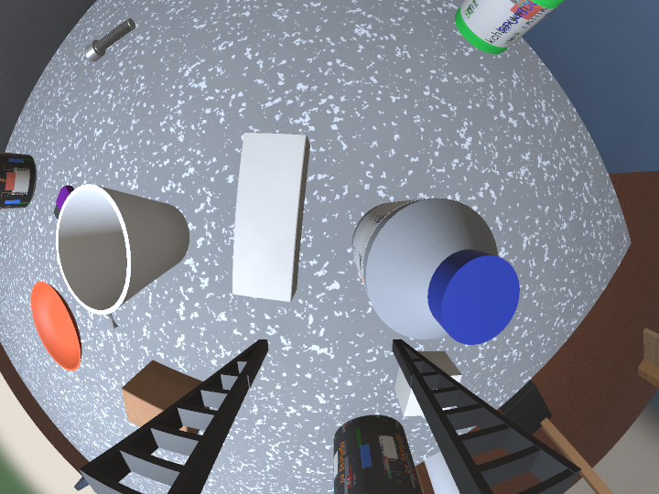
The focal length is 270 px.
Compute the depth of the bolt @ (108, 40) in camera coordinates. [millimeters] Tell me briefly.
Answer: Looking through the camera, the bolt @ (108, 40) is about 165mm away.
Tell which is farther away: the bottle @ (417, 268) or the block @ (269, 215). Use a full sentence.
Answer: Of the bottle @ (417, 268) and the block @ (269, 215), the one with the larger depth is the block.
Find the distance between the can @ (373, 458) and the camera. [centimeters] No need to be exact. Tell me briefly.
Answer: Looking through the camera, the can @ (373, 458) is about 17cm away.
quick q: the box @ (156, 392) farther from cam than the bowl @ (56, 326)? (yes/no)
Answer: no
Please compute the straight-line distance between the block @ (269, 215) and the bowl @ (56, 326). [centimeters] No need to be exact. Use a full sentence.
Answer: A string stretched from the block @ (269, 215) to the bowl @ (56, 326) would measure 36cm.
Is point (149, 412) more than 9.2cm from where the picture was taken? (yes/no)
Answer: yes
